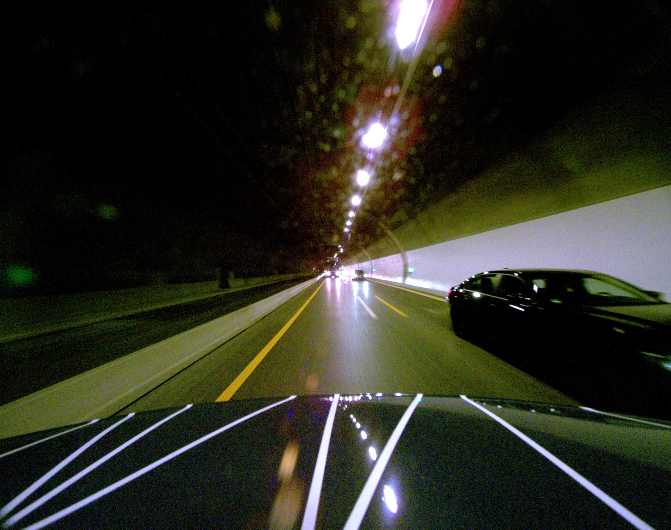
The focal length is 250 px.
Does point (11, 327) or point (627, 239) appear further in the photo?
point (11, 327)

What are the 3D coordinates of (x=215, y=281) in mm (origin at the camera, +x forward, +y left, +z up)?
(20277, 9845, -1369)

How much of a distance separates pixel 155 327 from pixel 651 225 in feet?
42.5

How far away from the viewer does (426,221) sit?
15.2 m

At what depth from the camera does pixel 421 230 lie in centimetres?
1686

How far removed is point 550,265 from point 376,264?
32.3 m

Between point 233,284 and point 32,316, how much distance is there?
15.6 metres

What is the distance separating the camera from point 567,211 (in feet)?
22.6

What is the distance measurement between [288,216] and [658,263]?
25.2m

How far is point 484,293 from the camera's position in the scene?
6.04m

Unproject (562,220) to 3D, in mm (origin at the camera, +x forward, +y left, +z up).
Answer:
(7067, -6572, 1271)

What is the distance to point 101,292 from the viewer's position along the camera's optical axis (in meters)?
10.5

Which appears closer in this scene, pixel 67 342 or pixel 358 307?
pixel 67 342

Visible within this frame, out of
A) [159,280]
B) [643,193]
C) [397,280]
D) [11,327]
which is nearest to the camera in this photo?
[643,193]

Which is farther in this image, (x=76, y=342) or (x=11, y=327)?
(x=11, y=327)

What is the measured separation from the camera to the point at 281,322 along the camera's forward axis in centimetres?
792

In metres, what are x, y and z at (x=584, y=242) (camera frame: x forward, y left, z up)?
(6.60, -6.75, 0.61)

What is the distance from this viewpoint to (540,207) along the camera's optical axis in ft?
24.9

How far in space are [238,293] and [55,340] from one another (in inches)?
492

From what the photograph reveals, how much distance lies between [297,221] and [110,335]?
81.8ft

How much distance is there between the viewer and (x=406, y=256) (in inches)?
904

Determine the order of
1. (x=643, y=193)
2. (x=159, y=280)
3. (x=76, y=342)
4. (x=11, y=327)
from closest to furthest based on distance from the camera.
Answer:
1. (x=643, y=193)
2. (x=76, y=342)
3. (x=11, y=327)
4. (x=159, y=280)

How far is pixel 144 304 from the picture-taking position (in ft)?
40.6
